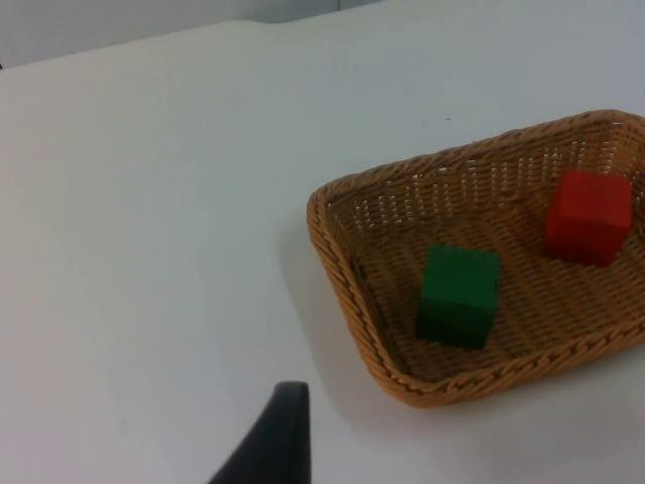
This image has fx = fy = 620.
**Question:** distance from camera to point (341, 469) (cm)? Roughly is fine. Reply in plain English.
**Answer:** The z-distance from the camera to point (341, 469) is 39 cm.

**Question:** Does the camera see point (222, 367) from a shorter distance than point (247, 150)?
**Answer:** yes

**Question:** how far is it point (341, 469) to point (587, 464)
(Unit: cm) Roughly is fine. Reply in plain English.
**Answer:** distance from point (341, 469) to point (587, 464) is roughly 15 cm

